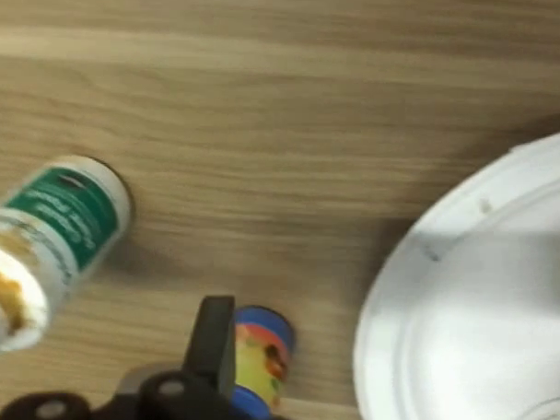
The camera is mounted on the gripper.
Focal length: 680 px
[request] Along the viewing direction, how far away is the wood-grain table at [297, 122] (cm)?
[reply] 25.0 centimeters
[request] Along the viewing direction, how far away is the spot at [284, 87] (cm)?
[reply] 24.5 centimeters
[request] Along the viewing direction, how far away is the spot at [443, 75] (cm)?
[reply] 23.2 centimeters
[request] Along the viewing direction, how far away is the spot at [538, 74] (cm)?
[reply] 22.6 centimeters
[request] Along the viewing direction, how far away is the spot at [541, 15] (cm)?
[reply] 21.8 centimeters
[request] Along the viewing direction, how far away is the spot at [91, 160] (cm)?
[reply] 26.9 centimeters
